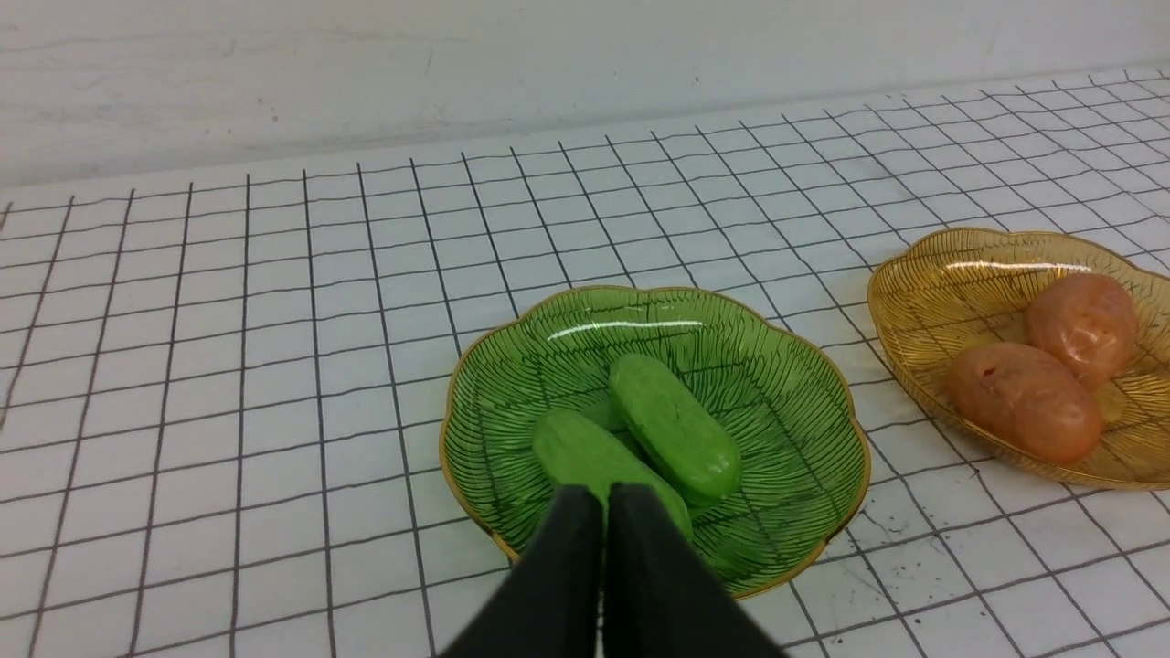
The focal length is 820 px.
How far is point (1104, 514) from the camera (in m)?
0.49
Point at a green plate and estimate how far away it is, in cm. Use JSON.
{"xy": [794, 392], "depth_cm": 53.1}
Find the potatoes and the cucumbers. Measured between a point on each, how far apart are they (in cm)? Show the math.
Potatoes: pixel (1025, 400), depth ≈ 47.9 cm
Cucumbers: pixel (676, 440), depth ≈ 46.0 cm
Offset in the image plane ≈ 20.4 cm
Depth offset = 47.9 − 46.0 = 1.9 cm
Distance = √(offset in the image plane² + depth offset²) = √(20.4² + 1.9²) = 20.5 cm
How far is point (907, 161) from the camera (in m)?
0.79
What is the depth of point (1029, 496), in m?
0.50
